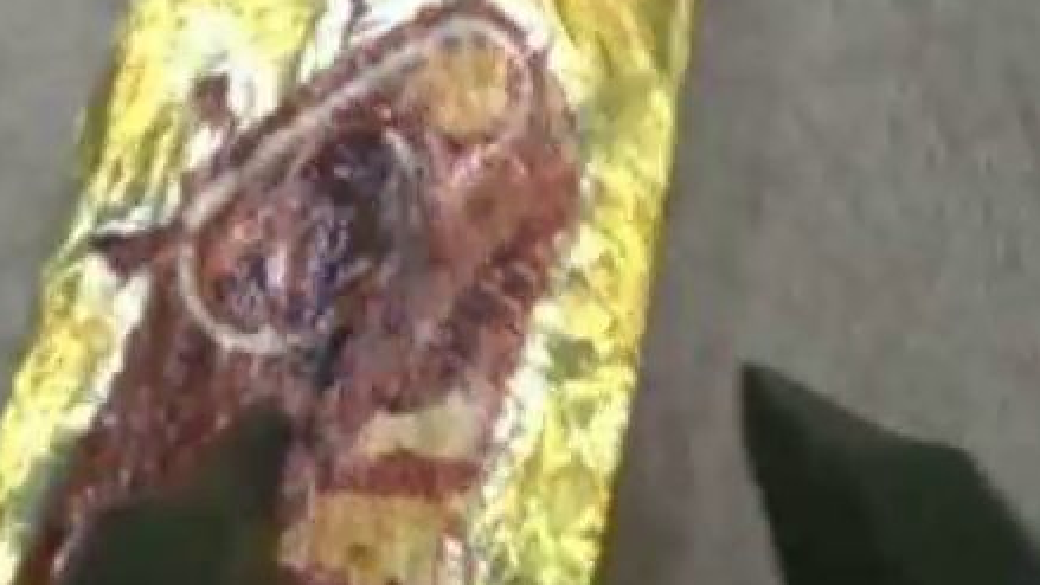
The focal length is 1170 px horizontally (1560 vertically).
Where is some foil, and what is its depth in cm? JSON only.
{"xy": [408, 91], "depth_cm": 13.8}
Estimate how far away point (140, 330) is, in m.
0.13
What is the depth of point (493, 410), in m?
0.13
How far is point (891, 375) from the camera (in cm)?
15.2
